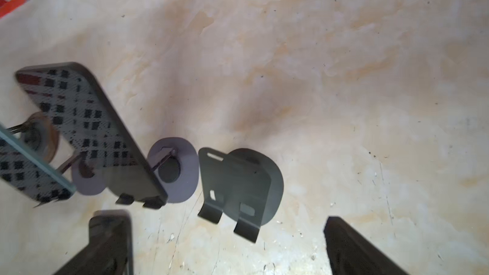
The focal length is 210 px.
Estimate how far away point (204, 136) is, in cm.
27.4
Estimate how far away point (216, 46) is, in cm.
28.2
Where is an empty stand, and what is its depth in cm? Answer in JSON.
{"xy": [234, 187], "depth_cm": 16.3}
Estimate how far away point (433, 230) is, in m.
0.195
